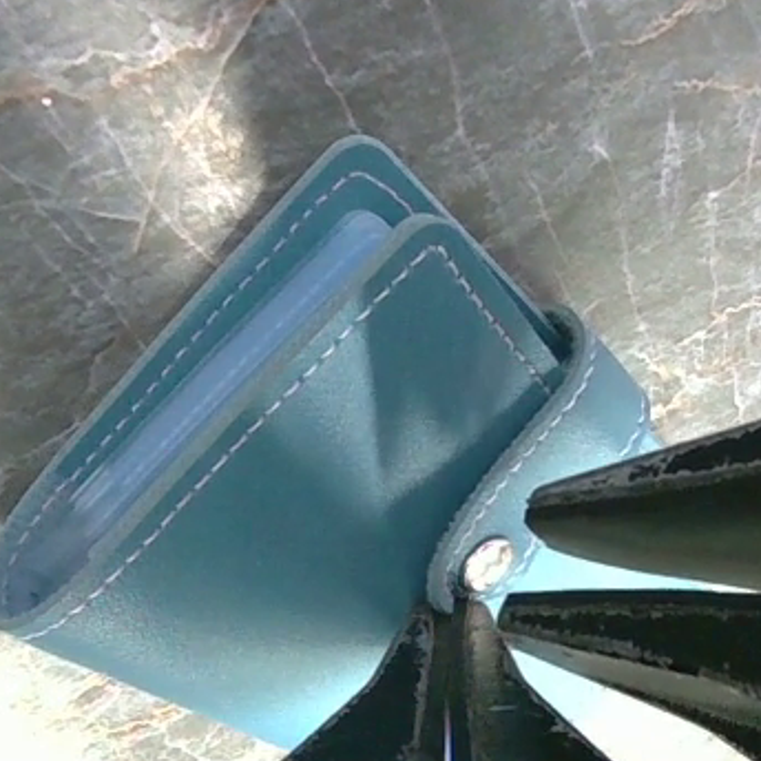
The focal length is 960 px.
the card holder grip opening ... 0.072m
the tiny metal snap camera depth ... 0.138m
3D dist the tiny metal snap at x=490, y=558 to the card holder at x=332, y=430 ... 0.032m
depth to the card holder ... 0.119m
